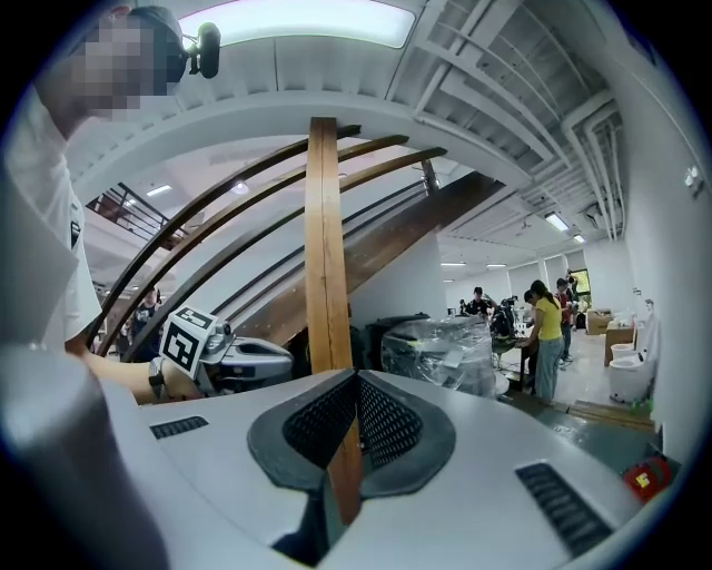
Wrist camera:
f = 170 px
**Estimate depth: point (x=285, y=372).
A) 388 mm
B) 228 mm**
B) 228 mm

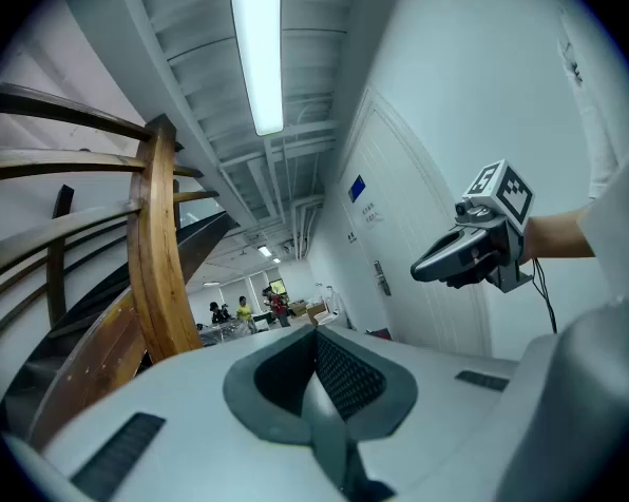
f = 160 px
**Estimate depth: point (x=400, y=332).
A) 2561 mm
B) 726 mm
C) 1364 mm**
C) 1364 mm

